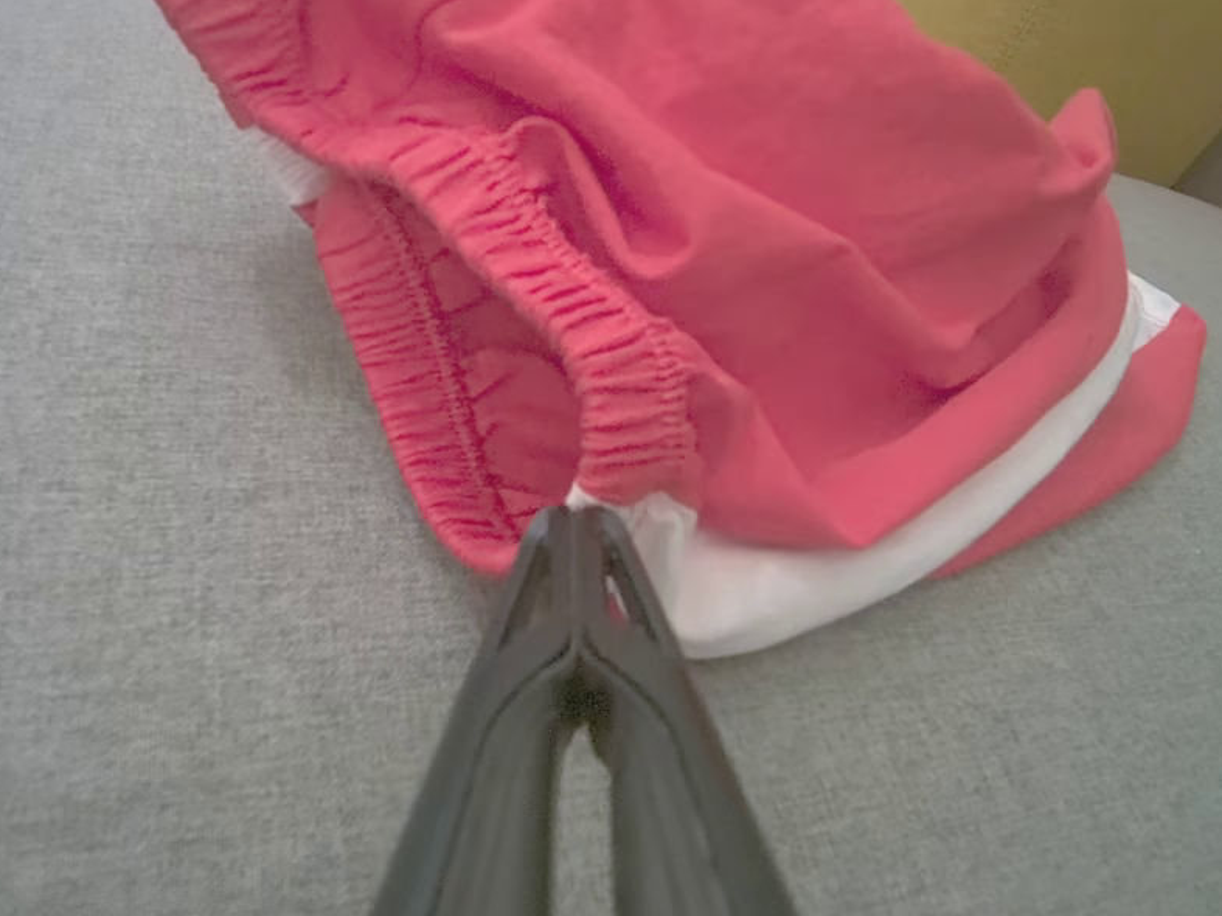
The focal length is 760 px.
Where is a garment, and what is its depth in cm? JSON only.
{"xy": [761, 229], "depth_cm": 12.6}
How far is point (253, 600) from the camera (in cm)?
12.3
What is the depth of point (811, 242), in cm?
13.2
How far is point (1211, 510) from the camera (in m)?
0.22
